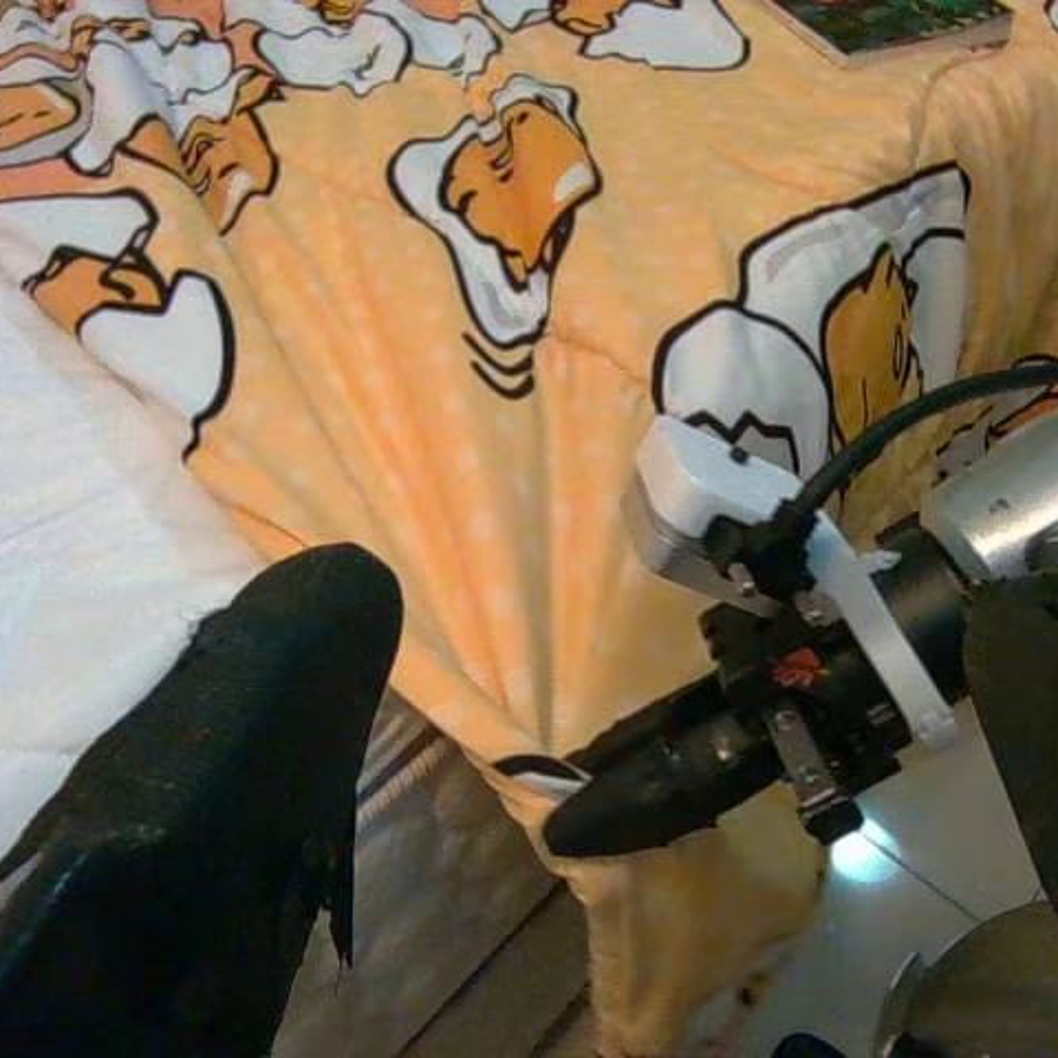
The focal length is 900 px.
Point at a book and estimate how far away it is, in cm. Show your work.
Location: (889, 34)
Edge pixels: (801, 33), (1010, 33)
Size in the image = 1010 − 801 = 209 px
Actual size ≈ 15.1 cm
Distance = focal length × actual size ÷ size in the image = 900 × 15.1 ÷ 209 = 65.0 cm
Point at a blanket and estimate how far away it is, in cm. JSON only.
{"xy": [408, 254], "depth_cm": 43.4}
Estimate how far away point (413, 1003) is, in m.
0.483
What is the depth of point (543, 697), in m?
0.326
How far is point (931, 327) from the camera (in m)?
0.561
